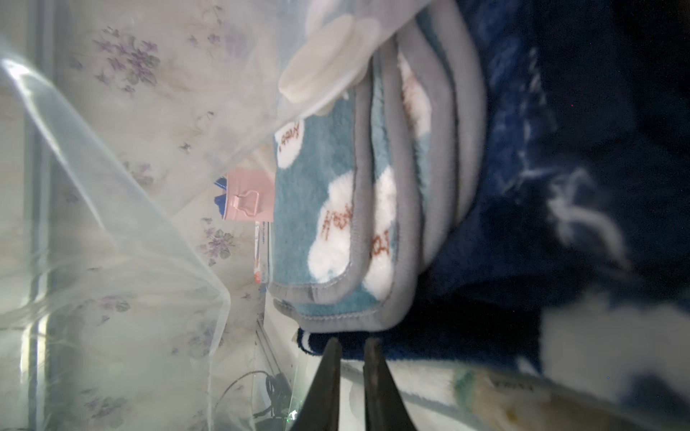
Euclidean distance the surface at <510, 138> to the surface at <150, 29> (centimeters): 69.5
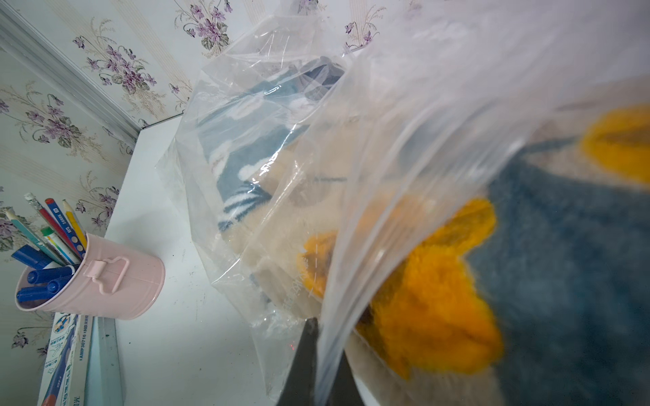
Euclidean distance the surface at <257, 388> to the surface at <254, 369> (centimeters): 1.8
